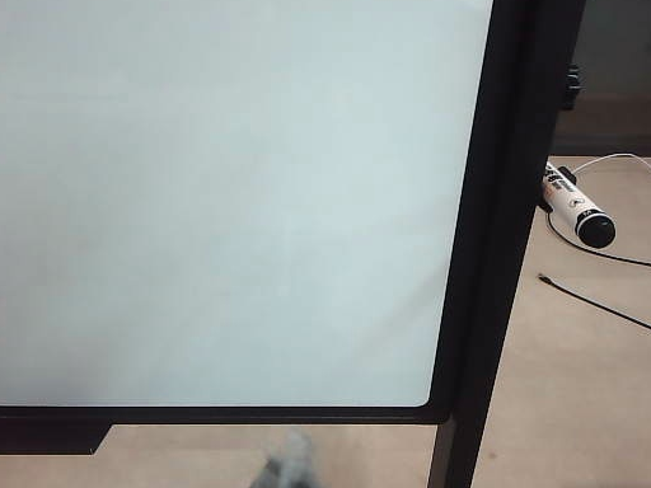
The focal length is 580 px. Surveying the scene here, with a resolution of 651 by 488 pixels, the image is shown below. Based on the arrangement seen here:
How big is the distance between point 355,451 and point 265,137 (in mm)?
1057

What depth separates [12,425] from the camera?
379 millimetres

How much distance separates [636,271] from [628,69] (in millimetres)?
987

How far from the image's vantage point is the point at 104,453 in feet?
3.97

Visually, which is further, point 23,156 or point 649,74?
point 649,74

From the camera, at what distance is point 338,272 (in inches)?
13.02

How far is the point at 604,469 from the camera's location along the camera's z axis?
3.801 feet

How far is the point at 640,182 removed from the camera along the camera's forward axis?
2.33 m

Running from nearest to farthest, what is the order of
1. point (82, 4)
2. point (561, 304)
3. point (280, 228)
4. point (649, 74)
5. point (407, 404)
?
point (82, 4), point (280, 228), point (407, 404), point (561, 304), point (649, 74)

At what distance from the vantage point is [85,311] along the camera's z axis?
0.34 metres

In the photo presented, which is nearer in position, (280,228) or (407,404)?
(280,228)

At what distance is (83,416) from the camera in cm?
37.8

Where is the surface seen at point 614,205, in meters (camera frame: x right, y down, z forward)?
(1.081, -0.145, 2.146)

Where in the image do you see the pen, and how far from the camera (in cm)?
(579, 207), 26.0 cm

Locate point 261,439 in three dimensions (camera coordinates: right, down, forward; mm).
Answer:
(-137, 419, 1247)

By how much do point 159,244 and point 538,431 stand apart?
1.14 m

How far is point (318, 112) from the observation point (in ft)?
0.92

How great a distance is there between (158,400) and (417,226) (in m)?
0.20
